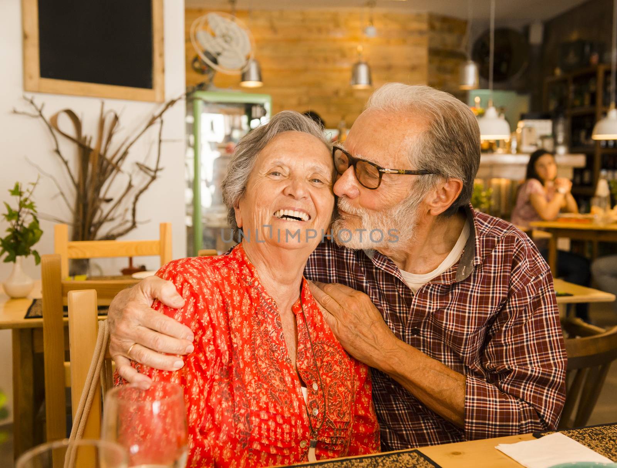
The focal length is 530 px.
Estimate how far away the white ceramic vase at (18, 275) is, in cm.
246.9
